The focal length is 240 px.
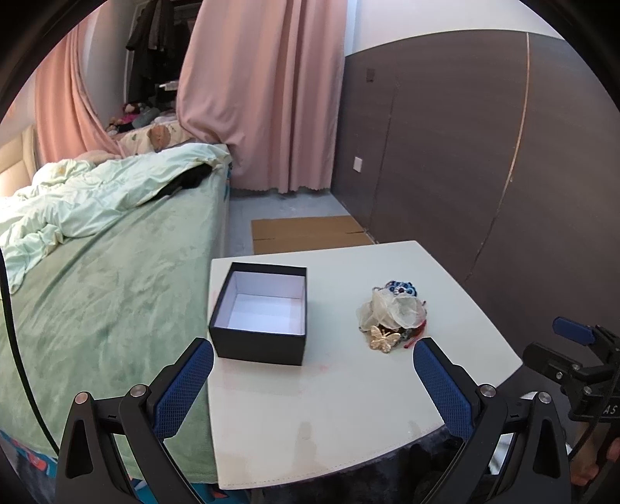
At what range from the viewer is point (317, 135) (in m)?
1.525

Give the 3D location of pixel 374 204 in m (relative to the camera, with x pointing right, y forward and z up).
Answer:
(0.358, 1.306, 0.371)

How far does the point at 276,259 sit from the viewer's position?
1.391 ft

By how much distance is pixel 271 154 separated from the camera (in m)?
1.562

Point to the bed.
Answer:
(97, 279)

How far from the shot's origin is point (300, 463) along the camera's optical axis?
0.171 m

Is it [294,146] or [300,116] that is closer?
[300,116]

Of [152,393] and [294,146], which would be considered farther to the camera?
[294,146]

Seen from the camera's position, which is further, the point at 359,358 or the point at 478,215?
the point at 478,215

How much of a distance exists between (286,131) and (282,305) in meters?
1.477

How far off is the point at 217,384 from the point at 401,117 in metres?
1.232

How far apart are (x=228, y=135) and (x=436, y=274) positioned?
1.566m

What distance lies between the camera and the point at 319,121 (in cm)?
146.1

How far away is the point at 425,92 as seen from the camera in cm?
72.7

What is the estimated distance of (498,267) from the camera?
1.938 feet

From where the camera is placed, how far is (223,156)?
82.8 cm

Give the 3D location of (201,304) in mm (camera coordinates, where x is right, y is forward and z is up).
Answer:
(-168, 332, -53)

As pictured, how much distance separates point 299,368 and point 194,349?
0.639 feet
